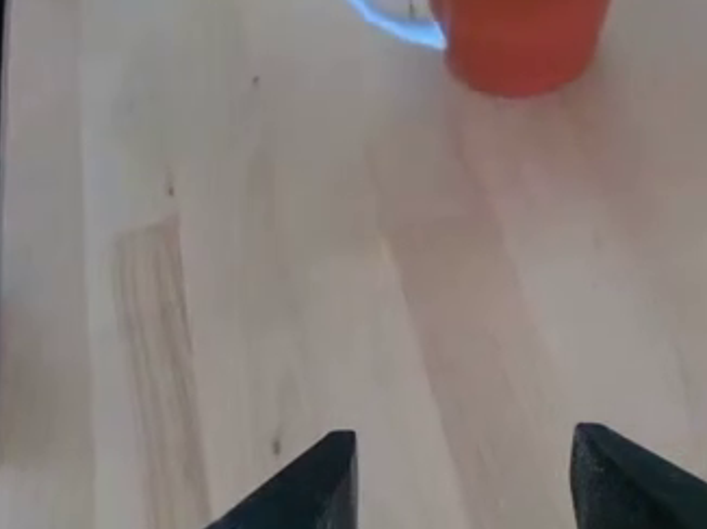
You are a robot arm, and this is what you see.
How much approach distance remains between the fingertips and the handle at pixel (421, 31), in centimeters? About 28.8 centimeters, forward only.
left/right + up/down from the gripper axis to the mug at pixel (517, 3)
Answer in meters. To center the mug at pixel (517, 3) on the tool axis, the gripper moves 0.037 meters to the right and 0.087 meters up.
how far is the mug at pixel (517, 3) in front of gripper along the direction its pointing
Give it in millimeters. It's 225 millimeters.
